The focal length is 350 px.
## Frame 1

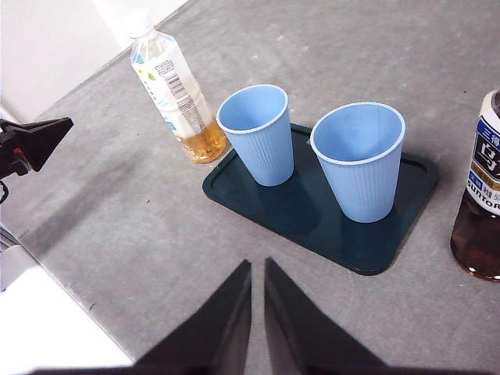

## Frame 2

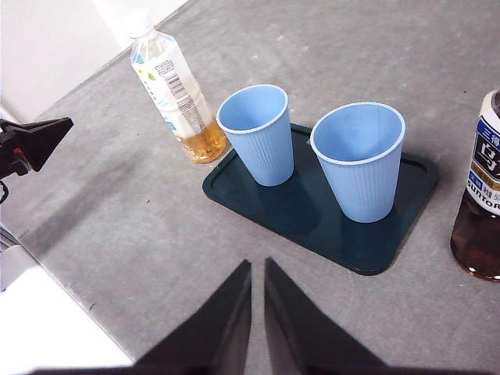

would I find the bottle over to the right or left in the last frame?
Left.

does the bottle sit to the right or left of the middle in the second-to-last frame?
Left.

